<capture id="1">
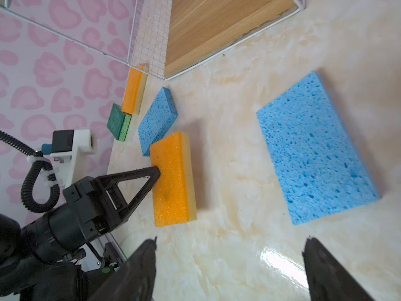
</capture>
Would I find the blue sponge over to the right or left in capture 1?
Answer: right
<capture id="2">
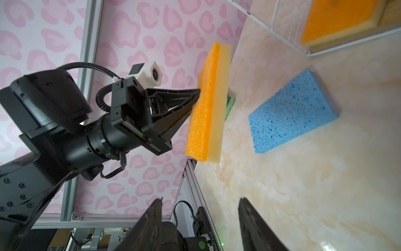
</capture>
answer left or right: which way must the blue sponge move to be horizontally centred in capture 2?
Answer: left
